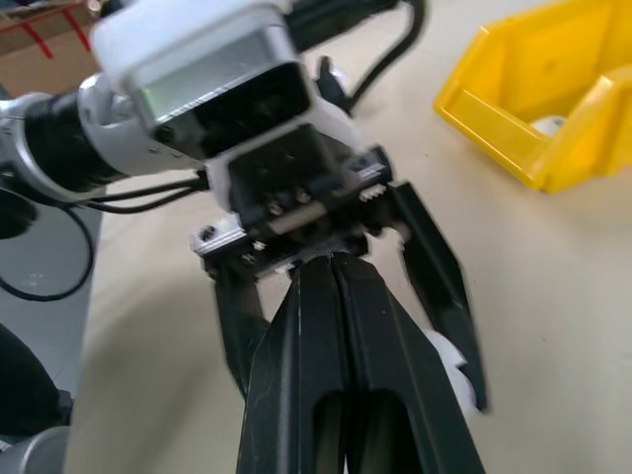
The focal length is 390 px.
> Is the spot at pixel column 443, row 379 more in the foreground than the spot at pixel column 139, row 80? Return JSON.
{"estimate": true}
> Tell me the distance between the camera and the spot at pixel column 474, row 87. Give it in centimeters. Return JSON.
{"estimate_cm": 28.2}
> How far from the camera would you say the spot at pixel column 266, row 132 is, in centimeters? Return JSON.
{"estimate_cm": 11.8}
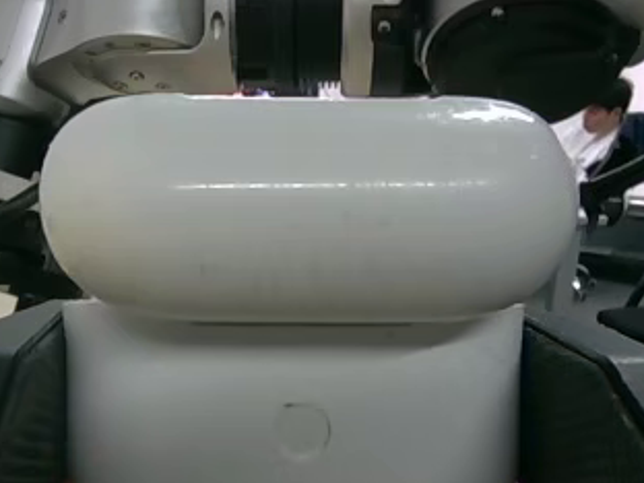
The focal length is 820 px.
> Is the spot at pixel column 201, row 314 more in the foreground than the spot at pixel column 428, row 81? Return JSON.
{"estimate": true}
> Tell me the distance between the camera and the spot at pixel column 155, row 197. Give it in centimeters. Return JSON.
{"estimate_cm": 7.7}
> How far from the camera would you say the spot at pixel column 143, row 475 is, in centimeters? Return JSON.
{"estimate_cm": 8.3}
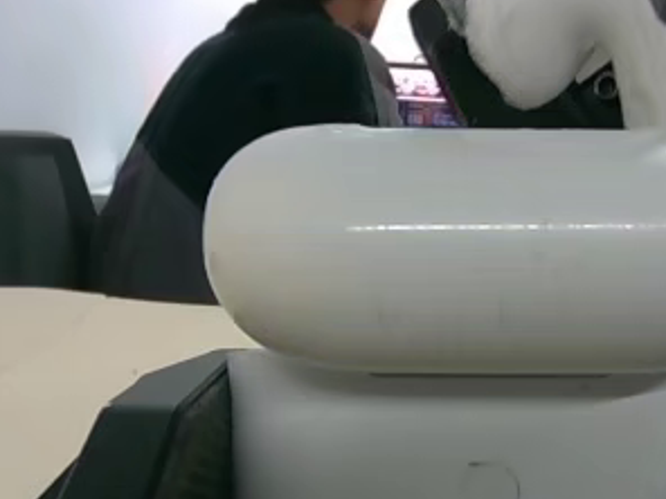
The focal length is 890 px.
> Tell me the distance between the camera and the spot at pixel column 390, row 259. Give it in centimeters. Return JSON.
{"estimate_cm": 7.8}
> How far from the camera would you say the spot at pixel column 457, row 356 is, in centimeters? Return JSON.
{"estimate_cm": 8.1}
